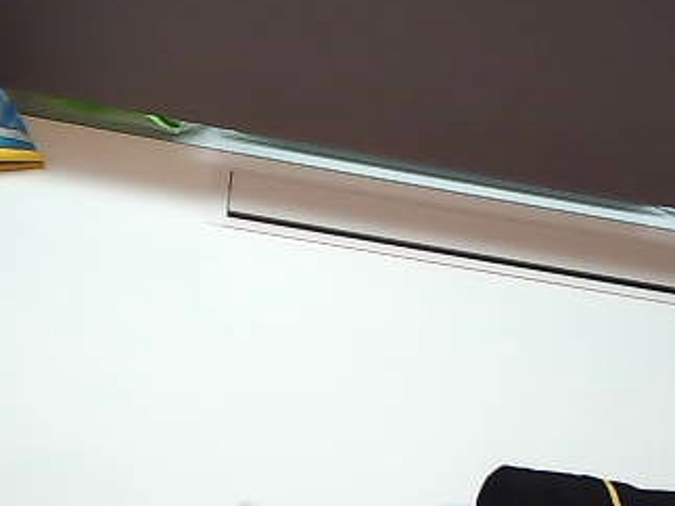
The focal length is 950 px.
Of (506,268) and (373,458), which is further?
(506,268)

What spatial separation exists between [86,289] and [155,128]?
28.3 cm

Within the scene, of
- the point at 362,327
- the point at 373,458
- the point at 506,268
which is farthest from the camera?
the point at 506,268

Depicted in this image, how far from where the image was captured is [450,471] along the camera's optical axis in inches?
17.05

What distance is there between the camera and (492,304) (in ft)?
1.99

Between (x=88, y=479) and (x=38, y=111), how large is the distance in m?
0.44

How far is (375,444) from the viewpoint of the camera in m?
0.44

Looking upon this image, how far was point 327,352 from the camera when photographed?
0.51 metres

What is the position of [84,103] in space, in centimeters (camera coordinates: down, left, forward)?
(-11.7, 19.8, 72.9)

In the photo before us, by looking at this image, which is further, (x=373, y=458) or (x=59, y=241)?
(x=59, y=241)

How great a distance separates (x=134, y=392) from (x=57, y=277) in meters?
0.11

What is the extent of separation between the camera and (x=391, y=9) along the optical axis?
27.75 inches

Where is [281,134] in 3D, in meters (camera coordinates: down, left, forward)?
(-0.094, 0.045, 0.750)

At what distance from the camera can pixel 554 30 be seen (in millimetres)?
719

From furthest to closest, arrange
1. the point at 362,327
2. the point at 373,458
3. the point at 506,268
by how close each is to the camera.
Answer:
1. the point at 506,268
2. the point at 362,327
3. the point at 373,458

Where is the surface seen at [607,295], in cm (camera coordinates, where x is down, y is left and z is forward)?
(2.9, -18.1, 65.8)

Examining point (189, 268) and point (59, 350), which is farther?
point (189, 268)

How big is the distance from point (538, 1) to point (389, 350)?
323mm

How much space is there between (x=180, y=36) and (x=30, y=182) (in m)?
0.17

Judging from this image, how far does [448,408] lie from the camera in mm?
482

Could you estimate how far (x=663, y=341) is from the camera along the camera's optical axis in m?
0.61

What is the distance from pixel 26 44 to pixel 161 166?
0.458ft

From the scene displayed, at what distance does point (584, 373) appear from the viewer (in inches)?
21.59
